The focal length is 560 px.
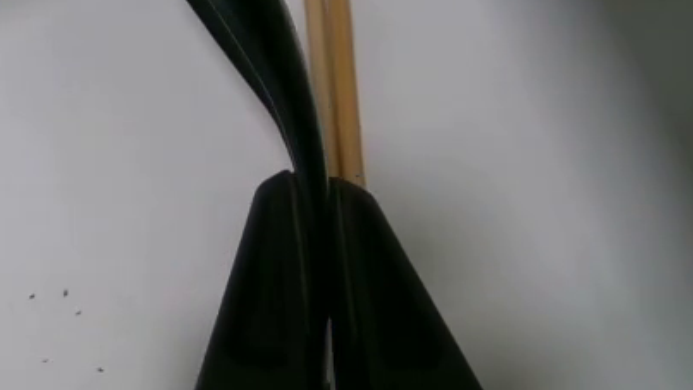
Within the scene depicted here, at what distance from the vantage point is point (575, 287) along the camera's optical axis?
197 millimetres

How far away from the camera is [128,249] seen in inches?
6.81

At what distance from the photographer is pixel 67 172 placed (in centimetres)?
17.2

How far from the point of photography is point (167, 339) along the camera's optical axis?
17.2cm

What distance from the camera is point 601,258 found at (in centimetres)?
19.9

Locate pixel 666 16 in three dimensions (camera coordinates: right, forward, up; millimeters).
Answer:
(108, 210, 61)

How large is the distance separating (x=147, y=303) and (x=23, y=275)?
0.040 metres

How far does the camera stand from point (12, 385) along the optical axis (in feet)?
0.533

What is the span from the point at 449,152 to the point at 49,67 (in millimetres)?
135

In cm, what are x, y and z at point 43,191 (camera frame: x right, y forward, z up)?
(-9.7, 17.0, 0.1)

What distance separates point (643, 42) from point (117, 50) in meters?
0.178

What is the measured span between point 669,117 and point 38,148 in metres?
0.211

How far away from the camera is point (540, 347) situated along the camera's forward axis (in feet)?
0.633

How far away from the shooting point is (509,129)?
19.9 centimetres

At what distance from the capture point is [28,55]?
0.173 m

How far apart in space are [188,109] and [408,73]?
74 millimetres

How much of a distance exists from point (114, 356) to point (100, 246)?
0.035 m

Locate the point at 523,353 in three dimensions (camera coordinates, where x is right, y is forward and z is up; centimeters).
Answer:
(5.7, 19.2, -5.2)
